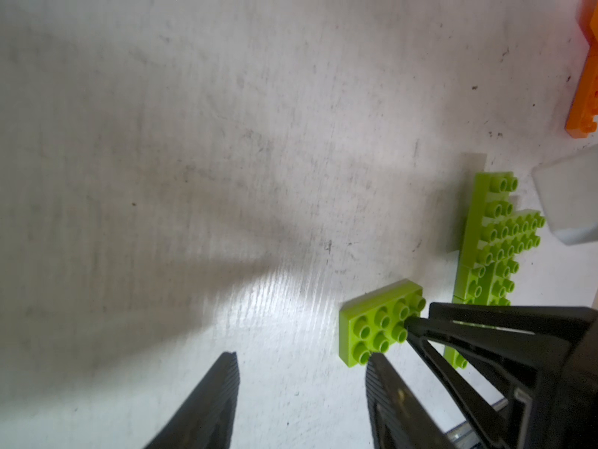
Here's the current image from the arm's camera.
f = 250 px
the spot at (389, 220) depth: 0.150 meters
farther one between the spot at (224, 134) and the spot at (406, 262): The spot at (406, 262)
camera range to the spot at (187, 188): 0.095 meters
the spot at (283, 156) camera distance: 0.110 meters
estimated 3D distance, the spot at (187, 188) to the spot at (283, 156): 0.041 meters
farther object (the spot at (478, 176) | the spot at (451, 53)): The spot at (478, 176)
